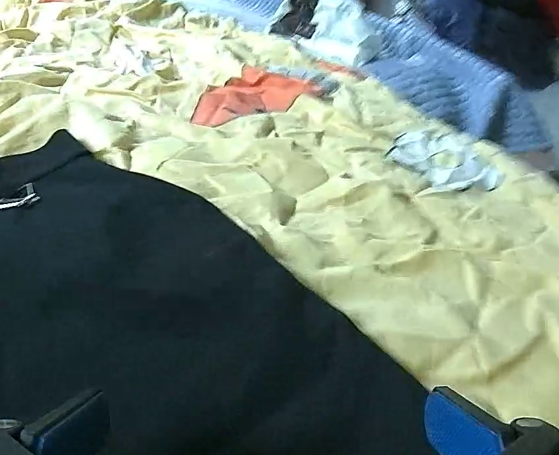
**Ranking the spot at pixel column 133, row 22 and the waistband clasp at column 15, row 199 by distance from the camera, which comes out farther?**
The spot at pixel column 133, row 22.

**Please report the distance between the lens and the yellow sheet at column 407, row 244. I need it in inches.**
11.8 in.

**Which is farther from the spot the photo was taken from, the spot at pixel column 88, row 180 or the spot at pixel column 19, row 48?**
The spot at pixel column 19, row 48.

